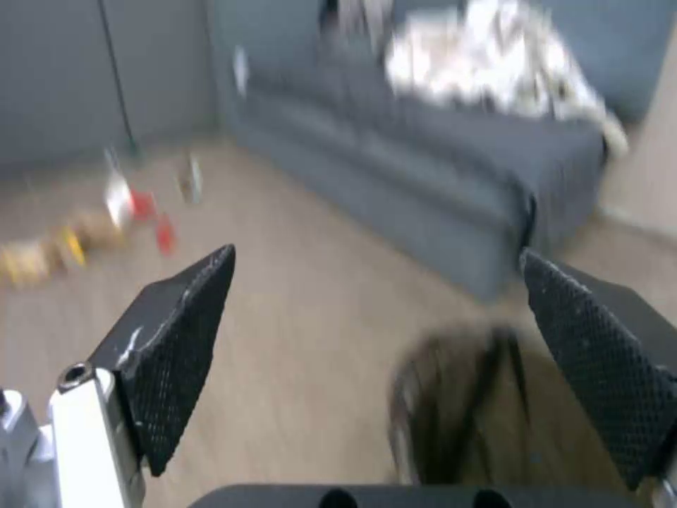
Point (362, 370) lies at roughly 0.671 m from the camera.
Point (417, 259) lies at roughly 0.956 m from the camera.
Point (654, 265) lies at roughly 0.978 m from the camera.
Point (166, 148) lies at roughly 1.494 m from the camera.
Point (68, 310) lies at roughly 0.745 m from the camera.
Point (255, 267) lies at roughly 0.896 m from the camera.
